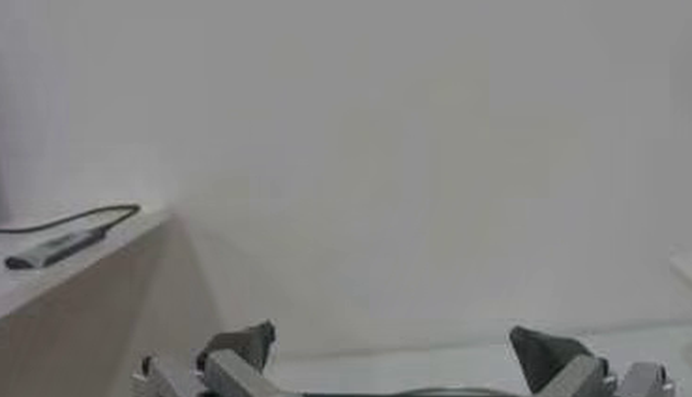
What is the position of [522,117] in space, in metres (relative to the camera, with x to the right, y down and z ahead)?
(0.189, -0.087, 0.651)

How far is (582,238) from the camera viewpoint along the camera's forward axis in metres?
0.666

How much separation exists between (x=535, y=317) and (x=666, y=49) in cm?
31.9

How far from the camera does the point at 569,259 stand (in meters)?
0.671

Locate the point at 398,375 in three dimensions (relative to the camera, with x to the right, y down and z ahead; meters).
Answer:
(0.056, 0.187, 0.654)

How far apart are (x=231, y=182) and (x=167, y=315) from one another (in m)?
0.184

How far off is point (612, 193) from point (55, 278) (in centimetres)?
54.5

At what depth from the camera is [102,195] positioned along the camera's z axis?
2.389 ft

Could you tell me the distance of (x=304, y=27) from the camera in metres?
0.663

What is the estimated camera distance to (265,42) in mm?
671

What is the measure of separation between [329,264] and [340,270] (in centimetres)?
1.4

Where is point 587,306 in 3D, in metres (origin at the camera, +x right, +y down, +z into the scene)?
(0.270, 0.120, 0.677)

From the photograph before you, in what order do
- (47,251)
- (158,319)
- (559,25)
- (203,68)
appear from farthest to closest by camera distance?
(158,319) > (203,68) > (559,25) > (47,251)

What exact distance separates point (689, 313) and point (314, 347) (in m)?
0.423

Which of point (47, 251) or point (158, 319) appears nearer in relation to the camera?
point (47, 251)

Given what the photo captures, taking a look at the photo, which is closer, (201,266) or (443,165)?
(443,165)

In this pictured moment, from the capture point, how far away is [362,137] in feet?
2.220

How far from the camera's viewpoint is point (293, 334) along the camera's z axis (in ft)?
2.401

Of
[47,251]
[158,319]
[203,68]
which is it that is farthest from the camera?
[158,319]

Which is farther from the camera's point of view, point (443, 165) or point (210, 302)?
point (210, 302)

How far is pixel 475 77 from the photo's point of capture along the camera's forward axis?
0.650m

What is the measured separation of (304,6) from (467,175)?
0.253 metres

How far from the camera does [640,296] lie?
0.668 metres
